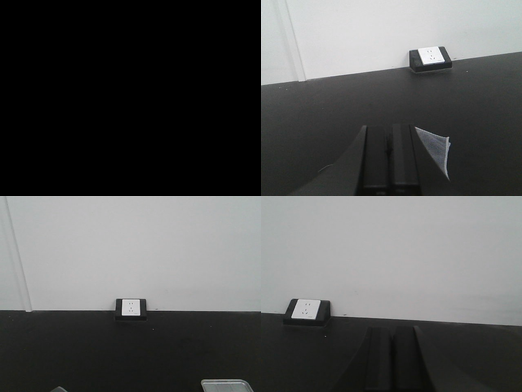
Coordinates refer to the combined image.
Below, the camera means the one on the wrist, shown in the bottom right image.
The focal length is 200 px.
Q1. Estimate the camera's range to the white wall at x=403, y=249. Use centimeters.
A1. 77.9 centimeters

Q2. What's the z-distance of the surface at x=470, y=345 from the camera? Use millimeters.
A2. 701 millimeters

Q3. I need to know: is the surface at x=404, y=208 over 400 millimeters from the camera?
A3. Yes

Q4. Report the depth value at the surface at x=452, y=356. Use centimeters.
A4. 63.1 centimeters

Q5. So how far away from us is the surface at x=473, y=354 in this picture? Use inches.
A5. 25.8 inches

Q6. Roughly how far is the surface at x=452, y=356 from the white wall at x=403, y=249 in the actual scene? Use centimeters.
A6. 41.6 centimeters

